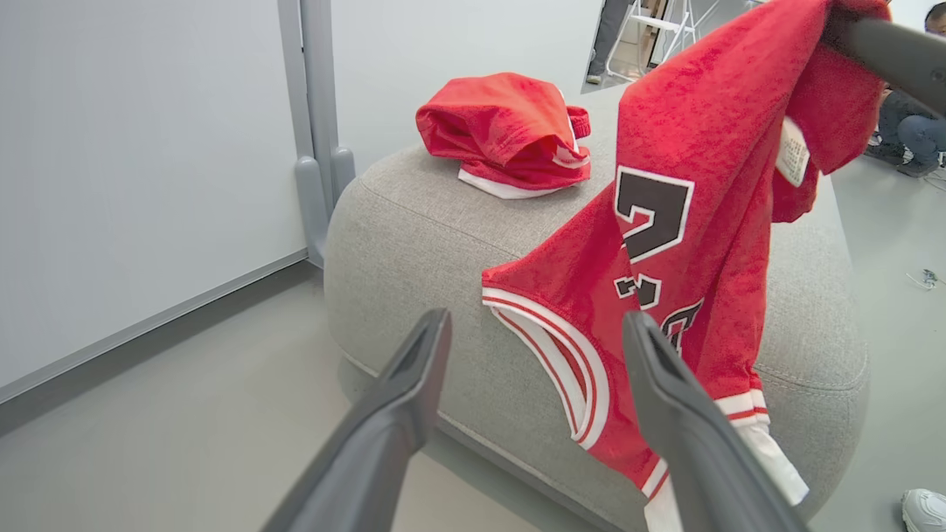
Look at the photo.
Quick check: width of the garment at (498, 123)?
approx. 11.7 cm
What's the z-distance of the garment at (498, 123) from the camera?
approx. 36.2 cm
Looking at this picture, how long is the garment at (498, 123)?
approx. 17.4 cm
